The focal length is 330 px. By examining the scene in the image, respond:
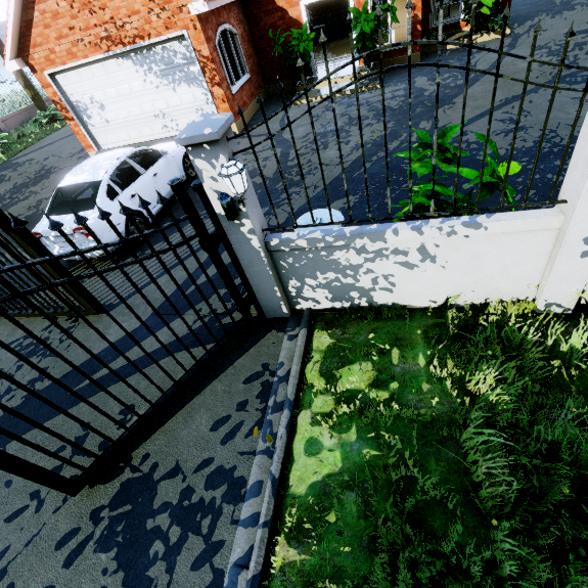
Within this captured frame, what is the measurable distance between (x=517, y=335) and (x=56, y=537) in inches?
197

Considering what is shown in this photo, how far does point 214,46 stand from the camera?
917cm

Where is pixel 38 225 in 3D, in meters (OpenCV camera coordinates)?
(-4.88, -1.33, 6.37)

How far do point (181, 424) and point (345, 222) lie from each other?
293 cm

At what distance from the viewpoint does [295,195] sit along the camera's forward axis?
22.4 feet

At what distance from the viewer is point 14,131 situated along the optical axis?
19292mm

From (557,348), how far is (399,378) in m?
1.60

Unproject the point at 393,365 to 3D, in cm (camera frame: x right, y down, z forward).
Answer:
(113, 80, 371)

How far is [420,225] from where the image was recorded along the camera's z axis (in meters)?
3.27

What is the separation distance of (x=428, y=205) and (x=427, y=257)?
0.73 metres

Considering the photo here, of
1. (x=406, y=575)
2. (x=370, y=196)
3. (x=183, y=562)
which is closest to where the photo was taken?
(x=406, y=575)

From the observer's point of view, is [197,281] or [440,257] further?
[197,281]

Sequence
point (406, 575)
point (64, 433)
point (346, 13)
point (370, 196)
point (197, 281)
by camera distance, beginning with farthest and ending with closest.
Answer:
point (346, 13)
point (370, 196)
point (197, 281)
point (64, 433)
point (406, 575)

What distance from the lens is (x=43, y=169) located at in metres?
13.3

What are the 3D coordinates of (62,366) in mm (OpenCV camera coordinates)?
(-3411, 1061, 4997)

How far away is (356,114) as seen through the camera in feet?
30.5

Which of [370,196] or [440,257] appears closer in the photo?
[440,257]

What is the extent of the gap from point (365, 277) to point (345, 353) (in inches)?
37.3

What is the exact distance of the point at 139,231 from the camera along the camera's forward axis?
304 cm

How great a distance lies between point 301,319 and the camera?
4.50 meters

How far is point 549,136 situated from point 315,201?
15.3 ft

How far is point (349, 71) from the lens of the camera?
11456 millimetres

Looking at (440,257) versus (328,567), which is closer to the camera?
(328,567)
